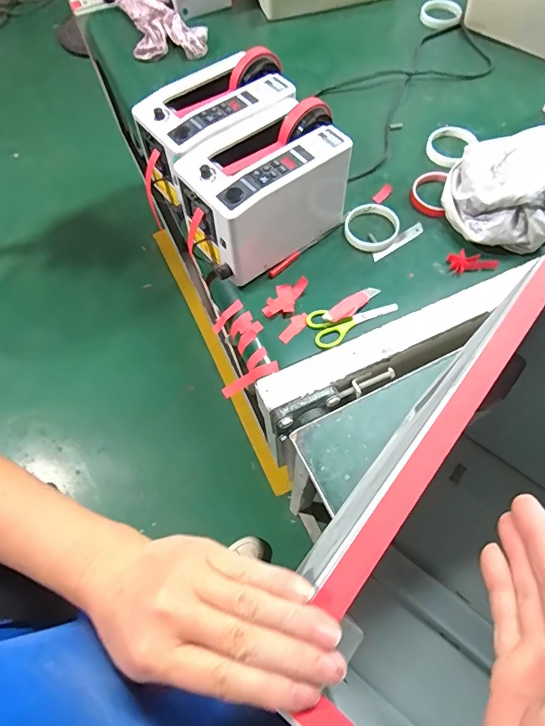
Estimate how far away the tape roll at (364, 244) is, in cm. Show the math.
Edge pixels: (343, 228), (400, 228)
Actual span across the line of sight ≈ 9.0 cm
Span in pixels = 400 − 343 = 57 px
Focal length ≈ 440 px
Distance = focal length × actual span / span in pixels = 440 × 9.0 / 57 = 69.5 cm
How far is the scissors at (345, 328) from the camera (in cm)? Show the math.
Edge pixels: (306, 318), (397, 310)
Actual span across the line of sight ≈ 12.9 cm
Span in pixels = √((397 − 306)² + (318 − 310)²) = 91 px
Distance = focal length × actual span / span in pixels = 440 × 12.9 / 91 = 62.4 cm
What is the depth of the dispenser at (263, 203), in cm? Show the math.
Edge pixels: (195, 240), (353, 144)
Actual span across the line of sight ≈ 26.6 cm
Span in pixels = √((353 − 195)² + (240 − 144)²) = 185 px
Distance = focal length × actual span / span in pixels = 440 × 26.6 / 185 = 63.3 cm
